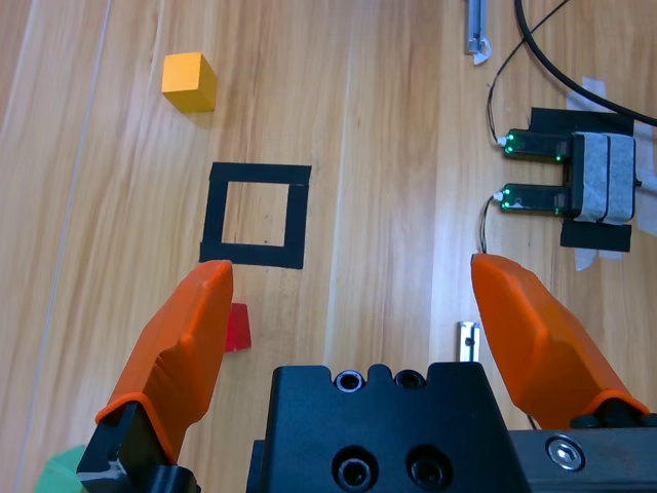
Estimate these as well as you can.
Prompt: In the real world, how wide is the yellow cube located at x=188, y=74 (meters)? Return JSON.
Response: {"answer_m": 0.053}

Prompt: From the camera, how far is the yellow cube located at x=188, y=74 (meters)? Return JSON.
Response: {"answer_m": 0.386}

